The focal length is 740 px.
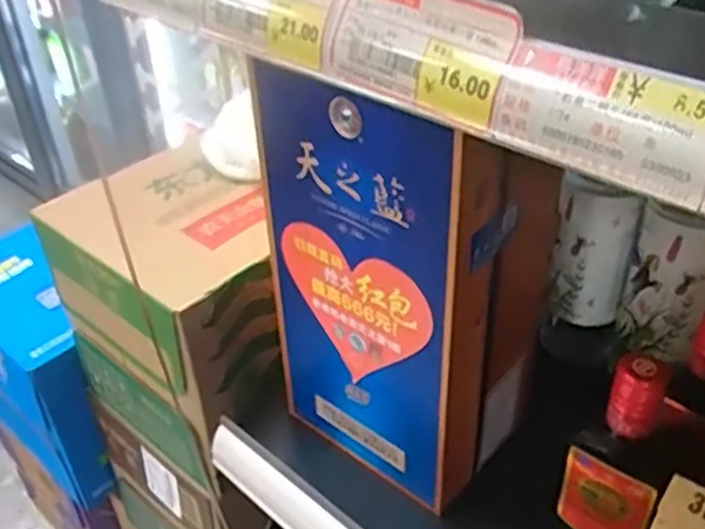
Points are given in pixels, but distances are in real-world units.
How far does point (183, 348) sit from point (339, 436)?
130 millimetres

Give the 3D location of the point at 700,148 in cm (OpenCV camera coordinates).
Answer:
(9.1, -3.0, 19.3)

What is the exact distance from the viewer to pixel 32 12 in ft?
8.410

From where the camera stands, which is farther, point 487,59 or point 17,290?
point 17,290

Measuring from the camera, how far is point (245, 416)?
57.2 centimetres

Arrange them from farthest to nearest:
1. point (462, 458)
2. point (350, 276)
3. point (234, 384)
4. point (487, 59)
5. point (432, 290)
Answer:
point (234, 384) → point (462, 458) → point (350, 276) → point (432, 290) → point (487, 59)

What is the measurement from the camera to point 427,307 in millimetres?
412

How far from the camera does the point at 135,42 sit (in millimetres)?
429

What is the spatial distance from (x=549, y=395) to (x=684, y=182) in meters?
0.432

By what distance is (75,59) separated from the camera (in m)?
2.693

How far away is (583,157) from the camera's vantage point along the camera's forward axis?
216mm

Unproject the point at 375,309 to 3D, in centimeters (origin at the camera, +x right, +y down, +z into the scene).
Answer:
(1.4, 2.7, 44.2)

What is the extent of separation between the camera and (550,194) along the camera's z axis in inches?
18.02

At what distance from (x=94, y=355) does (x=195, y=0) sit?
42.6 cm

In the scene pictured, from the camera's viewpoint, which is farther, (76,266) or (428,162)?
(76,266)

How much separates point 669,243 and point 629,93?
0.329 metres

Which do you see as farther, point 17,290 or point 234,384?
point 17,290

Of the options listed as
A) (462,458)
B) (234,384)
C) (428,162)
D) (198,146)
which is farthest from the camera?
(198,146)

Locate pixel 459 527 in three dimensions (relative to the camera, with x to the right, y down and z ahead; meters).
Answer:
(0.074, 0.182, 0.515)

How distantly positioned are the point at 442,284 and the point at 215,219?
10.27 inches

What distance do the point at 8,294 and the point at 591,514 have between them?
0.593 m

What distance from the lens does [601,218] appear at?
0.530 meters

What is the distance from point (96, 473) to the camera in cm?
79.7
